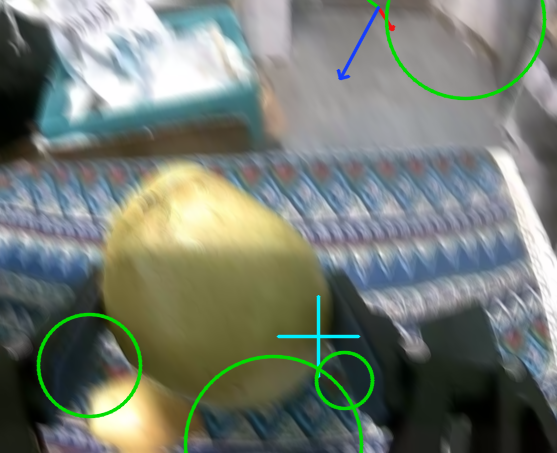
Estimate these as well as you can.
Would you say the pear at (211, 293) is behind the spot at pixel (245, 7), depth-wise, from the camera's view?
no
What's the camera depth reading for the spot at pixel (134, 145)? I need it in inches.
That's 20 in.
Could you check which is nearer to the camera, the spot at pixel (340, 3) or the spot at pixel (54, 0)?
That would be the spot at pixel (54, 0).
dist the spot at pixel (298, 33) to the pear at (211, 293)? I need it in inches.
About 56 in, straight-line.
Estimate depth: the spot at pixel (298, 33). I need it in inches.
50 in, roughly.
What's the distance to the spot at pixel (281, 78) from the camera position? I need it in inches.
The depth is 43 in.
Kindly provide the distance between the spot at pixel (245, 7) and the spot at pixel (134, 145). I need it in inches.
Around 28 in.
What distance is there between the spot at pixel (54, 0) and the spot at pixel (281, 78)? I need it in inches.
It's about 32 in.
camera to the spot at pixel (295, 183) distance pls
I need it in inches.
The depth is 14 in.
